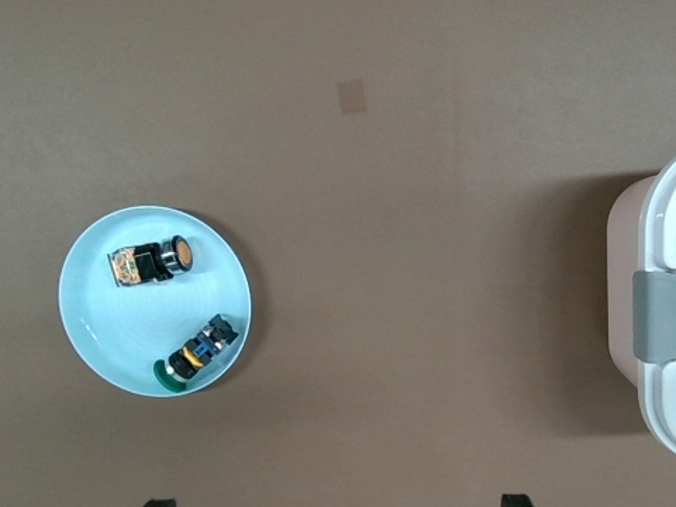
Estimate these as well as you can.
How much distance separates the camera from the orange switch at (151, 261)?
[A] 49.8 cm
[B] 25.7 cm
A

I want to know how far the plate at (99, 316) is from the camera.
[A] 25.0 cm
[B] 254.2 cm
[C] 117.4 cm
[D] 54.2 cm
D

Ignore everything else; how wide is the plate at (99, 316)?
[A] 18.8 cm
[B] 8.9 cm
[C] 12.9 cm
A

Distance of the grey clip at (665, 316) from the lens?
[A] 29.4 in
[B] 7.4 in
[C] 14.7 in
C

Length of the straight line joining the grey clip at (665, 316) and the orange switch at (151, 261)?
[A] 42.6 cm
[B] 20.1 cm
A

